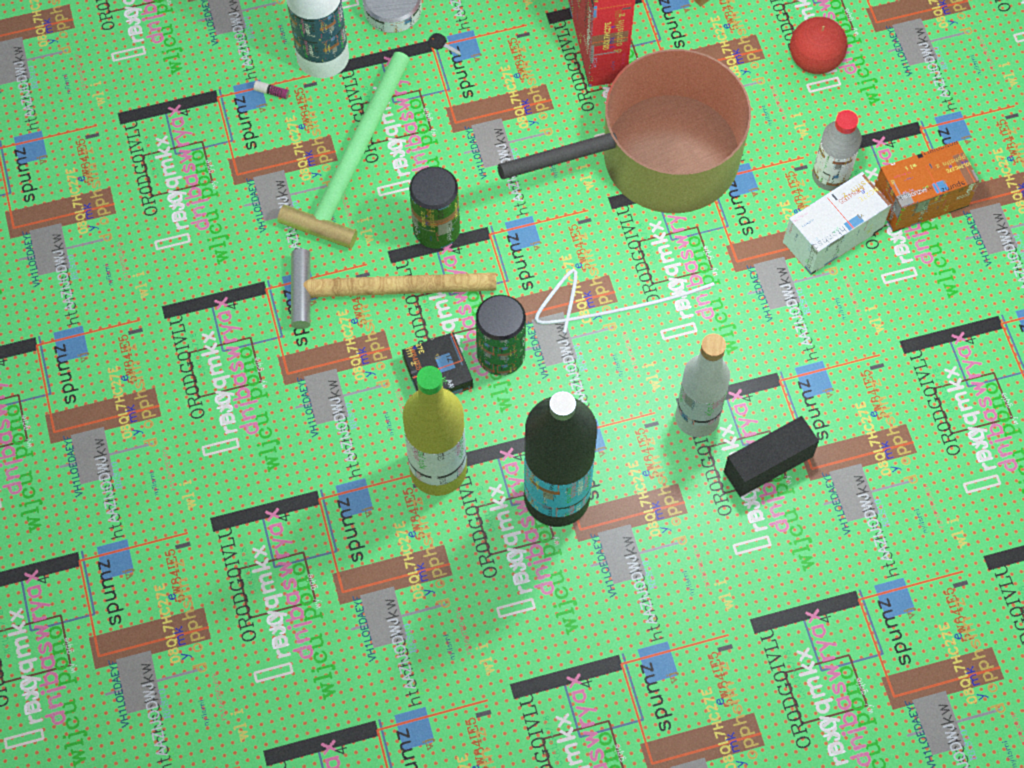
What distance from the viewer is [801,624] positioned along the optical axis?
2.524m

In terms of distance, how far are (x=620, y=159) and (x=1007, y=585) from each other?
0.766 meters

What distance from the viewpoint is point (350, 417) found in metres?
2.638

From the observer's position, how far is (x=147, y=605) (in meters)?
2.534

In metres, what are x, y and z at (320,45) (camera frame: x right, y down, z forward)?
(-0.270, -0.476, 2.773)

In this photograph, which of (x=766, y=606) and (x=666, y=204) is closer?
(x=766, y=606)

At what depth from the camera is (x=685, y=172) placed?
2784 mm

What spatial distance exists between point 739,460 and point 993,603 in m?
0.373

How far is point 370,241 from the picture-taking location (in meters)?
2.744

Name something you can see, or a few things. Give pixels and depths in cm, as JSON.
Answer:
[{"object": "battery", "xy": [271, 90], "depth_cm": 282.7}, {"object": "box", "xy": [442, 358], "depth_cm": 264.1}]

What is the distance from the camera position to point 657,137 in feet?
9.207

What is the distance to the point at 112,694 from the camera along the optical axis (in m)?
2.487

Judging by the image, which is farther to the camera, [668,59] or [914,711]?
[668,59]

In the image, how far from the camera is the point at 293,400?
8.688ft

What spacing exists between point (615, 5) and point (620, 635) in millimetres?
846

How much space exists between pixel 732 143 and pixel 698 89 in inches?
3.59

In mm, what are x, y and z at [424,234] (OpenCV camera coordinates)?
(-120, -205, 2704)
